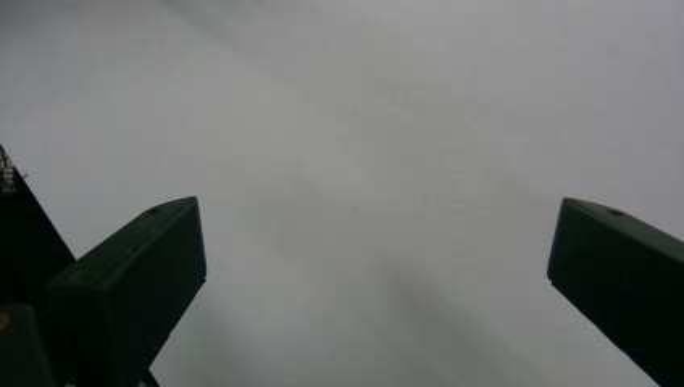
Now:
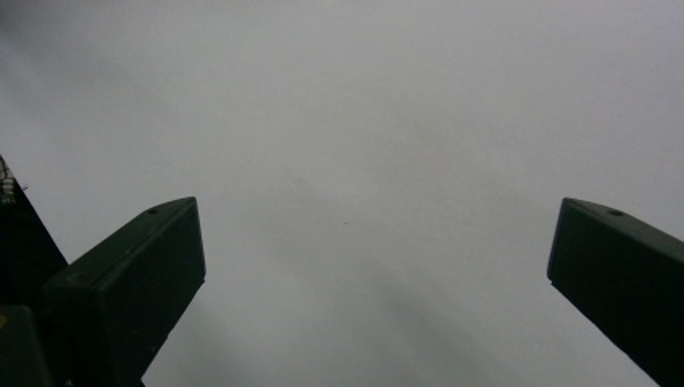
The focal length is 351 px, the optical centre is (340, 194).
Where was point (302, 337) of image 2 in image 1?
[310, 324]
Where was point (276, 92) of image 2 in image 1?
[279, 75]
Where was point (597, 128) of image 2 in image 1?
[612, 108]
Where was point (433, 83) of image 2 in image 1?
[440, 63]
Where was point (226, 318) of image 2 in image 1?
[233, 305]
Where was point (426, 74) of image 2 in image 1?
[434, 55]
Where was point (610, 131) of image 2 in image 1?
[625, 111]
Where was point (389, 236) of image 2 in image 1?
[397, 221]
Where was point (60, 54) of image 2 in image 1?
[55, 37]
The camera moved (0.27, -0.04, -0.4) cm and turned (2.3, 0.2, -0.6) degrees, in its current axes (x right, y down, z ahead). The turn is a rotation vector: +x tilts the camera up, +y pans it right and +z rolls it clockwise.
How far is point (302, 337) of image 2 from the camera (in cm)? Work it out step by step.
In image 1: (310, 324)
Lens distortion: small
With the camera's turn undone = (310, 324) rotated by (-2.3, -0.2, 0.6) degrees = (307, 340)
Disparity in x = 307 − 302 = 5 px, too small to triangulate
Estimated depth ≈ 15.6 cm
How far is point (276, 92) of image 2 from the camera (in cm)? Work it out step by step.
In image 1: (279, 75)
Lens distortion: small
With the camera's turn undone = (279, 75) rotated by (-2.3, -0.2, 0.6) degrees = (280, 90)
Disparity in x = 280 − 276 = 4 px, too small to triangulate
Estimated depth ≈ 22.4 cm
